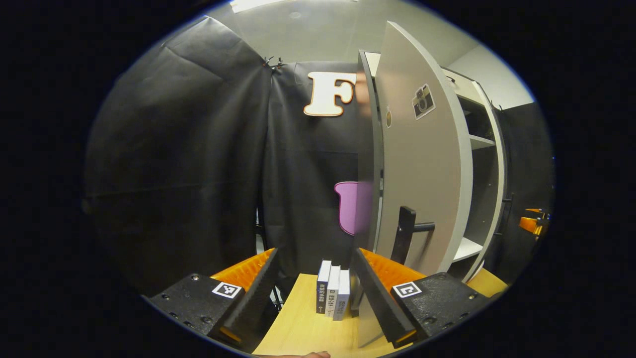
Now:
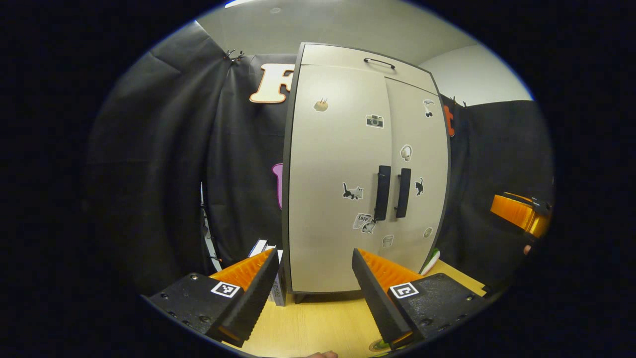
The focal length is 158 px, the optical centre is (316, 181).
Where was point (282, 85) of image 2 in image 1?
[336, 96]
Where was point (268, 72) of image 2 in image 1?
[317, 81]
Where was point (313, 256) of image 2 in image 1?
hidden
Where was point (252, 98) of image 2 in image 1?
[306, 111]
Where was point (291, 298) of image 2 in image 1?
[348, 313]
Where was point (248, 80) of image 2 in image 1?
[297, 90]
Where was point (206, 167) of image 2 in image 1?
[261, 186]
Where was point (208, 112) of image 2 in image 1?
[259, 126]
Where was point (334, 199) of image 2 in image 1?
hidden
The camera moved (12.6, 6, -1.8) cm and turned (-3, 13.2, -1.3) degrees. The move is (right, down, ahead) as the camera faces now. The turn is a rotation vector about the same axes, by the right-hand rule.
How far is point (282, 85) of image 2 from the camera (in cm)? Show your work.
In image 1: (336, 96)
Lens distortion: too large to triangulate
Estimated depth ≈ 64.7 cm
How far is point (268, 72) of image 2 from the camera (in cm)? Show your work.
In image 1: (317, 81)
Lens distortion: too large to triangulate
Estimated depth ≈ 62.0 cm
